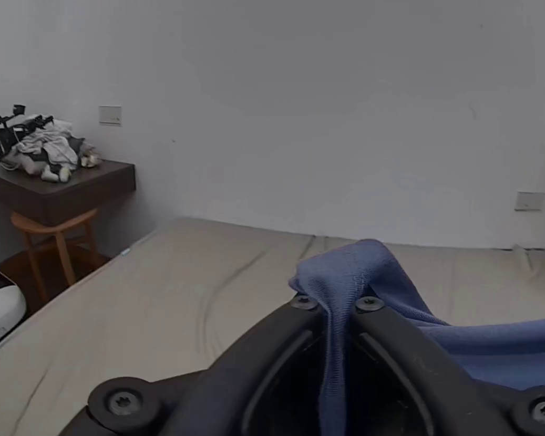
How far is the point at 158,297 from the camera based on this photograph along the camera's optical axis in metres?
0.92

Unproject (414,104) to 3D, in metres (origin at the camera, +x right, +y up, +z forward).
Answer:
(0.575, 0.458, 1.059)

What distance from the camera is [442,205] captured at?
1.18 metres

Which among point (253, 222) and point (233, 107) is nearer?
point (233, 107)

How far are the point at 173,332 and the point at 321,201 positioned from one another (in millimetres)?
821

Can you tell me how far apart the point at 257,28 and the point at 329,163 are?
0.67m

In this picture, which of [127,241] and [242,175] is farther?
[127,241]

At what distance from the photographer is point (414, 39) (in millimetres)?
959

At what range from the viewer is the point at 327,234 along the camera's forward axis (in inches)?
53.49

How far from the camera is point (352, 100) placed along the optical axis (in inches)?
44.14

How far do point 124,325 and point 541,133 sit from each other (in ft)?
5.81

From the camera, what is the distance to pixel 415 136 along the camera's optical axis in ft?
3.63

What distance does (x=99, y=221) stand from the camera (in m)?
1.73

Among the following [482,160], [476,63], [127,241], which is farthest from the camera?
[127,241]

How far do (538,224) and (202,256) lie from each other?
1.57 metres

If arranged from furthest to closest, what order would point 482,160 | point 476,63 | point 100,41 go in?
point 100,41, point 482,160, point 476,63

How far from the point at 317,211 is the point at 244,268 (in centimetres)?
43.3

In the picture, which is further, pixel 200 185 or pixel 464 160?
pixel 200 185

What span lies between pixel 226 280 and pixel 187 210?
0.60 meters

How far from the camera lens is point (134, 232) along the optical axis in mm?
1666

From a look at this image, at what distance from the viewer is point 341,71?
1089mm

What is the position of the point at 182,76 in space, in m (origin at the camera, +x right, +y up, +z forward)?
(-0.452, 0.632, 1.271)

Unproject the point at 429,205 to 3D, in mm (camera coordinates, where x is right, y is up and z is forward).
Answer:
(686, 34, 1196)
